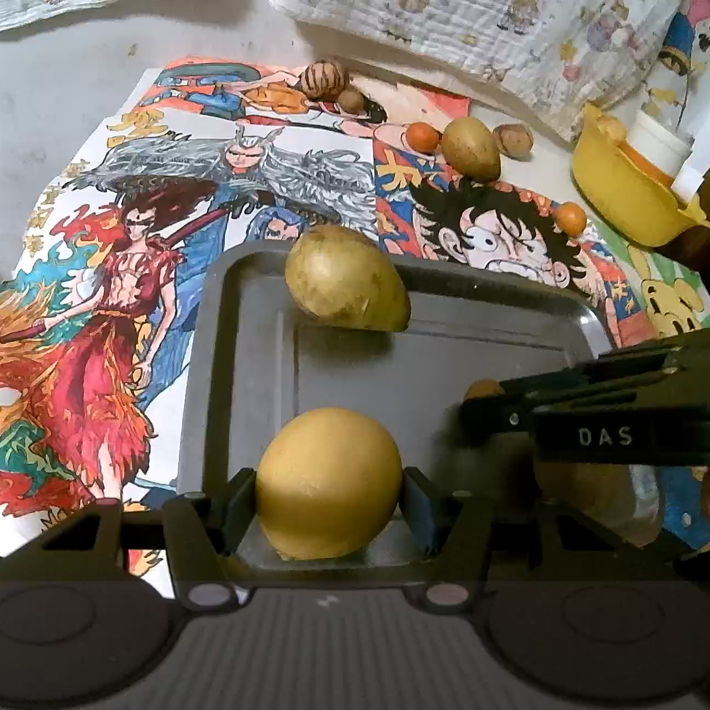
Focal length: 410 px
Q: The yellow plastic bowl at pixel <620, 191> stays put; if you carried the grey metal baking tray at pixel <210, 382> there, would you move it right or left across the image?
A: right
Q: Along the horizontal axis of the image, is the large oval greenish-brown fruit at pixel <343, 278> left or right of the yellow plastic bowl at pixel <620, 191>?
A: left
Q: Is the width of the large oval greenish-brown fruit at pixel <343, 278> under 3 centimetres?
A: no
Q: Horizontal direction for moving the grey metal baking tray at pixel <210, 382> to the round yellow-brown fruit at pixel <329, 481>? (left/right)
A: right
Q: Which way, closer to the camera or farther from it, must the yellow plastic bowl at pixel <620, 191> be carried to arrive at the round yellow-brown fruit at pixel <329, 481>?
A: closer
Q: Image-space vertical direction of the grey metal baking tray at pixel <210, 382> relative to the yellow plastic bowl at pixel <620, 191>: up or down?
A: down
Q: Depth check: is the yellow plastic bowl at pixel <620, 191> closer to or farther from the camera than the grey metal baking tray at pixel <210, 382> is? Answer closer or farther.
A: farther
